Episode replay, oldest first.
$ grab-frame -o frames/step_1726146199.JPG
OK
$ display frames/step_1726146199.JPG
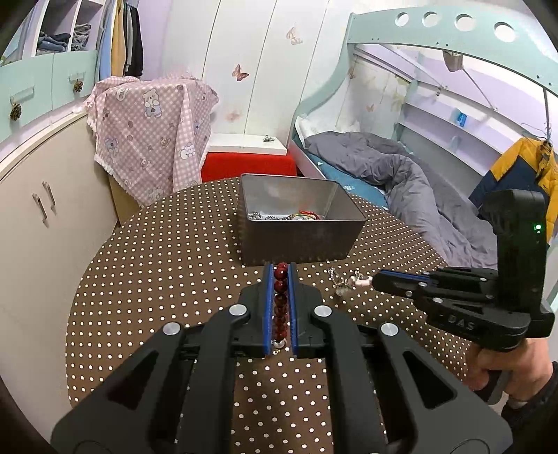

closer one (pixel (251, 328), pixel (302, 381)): pixel (251, 328)
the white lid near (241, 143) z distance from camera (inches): 57.0
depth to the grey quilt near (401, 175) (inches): 40.3
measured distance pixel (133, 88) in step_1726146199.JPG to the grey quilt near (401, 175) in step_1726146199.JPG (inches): 54.1
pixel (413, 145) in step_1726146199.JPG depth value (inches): 70.6
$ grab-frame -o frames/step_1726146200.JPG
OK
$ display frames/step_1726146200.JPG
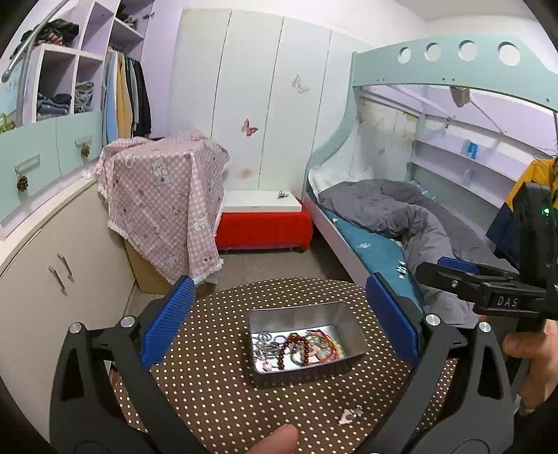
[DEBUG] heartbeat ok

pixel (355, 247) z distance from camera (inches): 42.3
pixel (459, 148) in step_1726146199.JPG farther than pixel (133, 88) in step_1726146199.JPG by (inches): 24.4
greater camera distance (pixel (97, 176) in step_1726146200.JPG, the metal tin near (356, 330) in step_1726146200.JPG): pixel (97, 176) in step_1726146200.JPG
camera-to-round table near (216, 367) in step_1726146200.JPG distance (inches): 9.2
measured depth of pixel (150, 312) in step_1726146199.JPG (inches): 6.4
